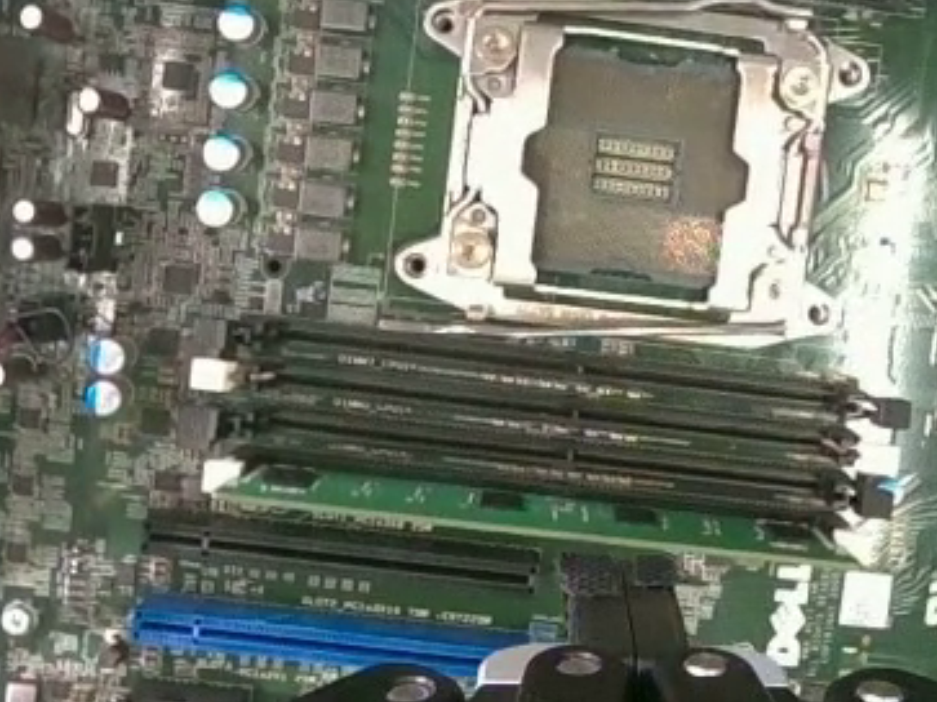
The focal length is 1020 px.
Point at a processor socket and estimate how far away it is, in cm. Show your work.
Location: (636, 148)
Opposite edges: (625, 335), (639, 0)
Apparent span = sqrt((639 - 625)^2 + (335 - 0)^2) = 335 px
Real span: about 7.6 cm
Depth = focal length * real span / apparent span = 1020 * 7.6 / 335 = 23.1 cm
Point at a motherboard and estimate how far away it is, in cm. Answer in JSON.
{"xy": [514, 179], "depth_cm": 22.6}
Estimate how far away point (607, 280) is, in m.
0.23
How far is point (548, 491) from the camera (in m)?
0.24
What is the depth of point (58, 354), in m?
0.23
